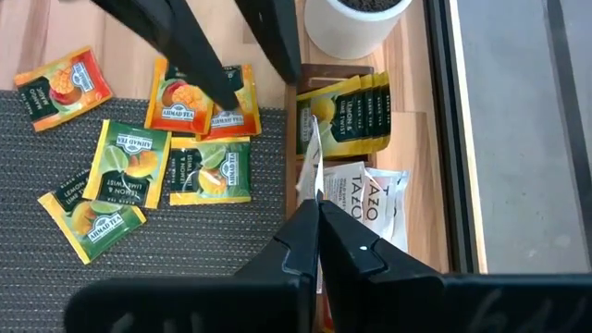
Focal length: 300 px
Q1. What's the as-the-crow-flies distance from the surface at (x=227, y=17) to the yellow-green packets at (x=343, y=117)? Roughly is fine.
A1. 17 centimeters.

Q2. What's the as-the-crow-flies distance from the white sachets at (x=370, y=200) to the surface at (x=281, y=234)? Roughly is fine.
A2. 17 centimeters.

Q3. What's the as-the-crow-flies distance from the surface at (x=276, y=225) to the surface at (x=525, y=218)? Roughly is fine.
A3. 131 centimeters.

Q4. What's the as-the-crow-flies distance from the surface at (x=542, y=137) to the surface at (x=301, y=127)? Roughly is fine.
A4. 142 centimeters.

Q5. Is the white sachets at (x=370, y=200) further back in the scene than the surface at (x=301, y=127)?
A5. No.

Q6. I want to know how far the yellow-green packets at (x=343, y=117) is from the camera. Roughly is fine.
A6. 26 centimeters.

